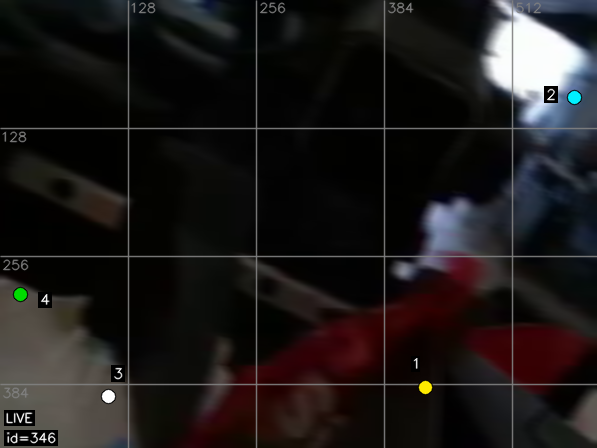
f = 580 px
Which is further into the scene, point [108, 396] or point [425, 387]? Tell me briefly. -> Point [108, 396], it's more distant.
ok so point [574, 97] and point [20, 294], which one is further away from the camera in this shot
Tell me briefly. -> Point [574, 97] sits farther back.
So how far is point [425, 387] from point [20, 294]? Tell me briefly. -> I get 41.5 centimeters.
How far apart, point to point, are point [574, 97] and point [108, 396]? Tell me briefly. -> I get 411.9 centimeters.
